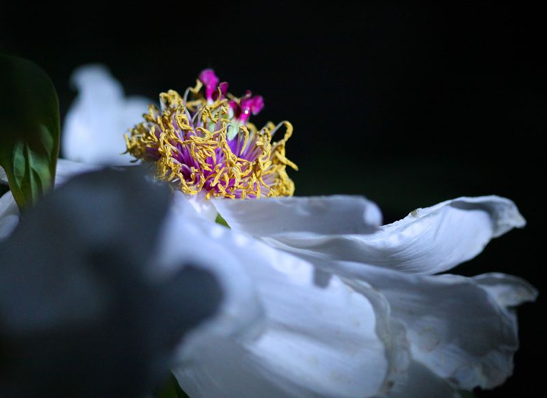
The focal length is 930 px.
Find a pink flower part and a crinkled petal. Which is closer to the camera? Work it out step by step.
Pink flower part: at (247, 106), depth ~ 24.4 cm
Crinkled petal: at (415, 237), depth ~ 19.6 cm
Comparison: 19.6 < 24.4
Closer to the camera: crinkled petal
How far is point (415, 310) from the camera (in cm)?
18.9
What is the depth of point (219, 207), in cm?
22.0
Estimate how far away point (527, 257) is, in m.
0.291
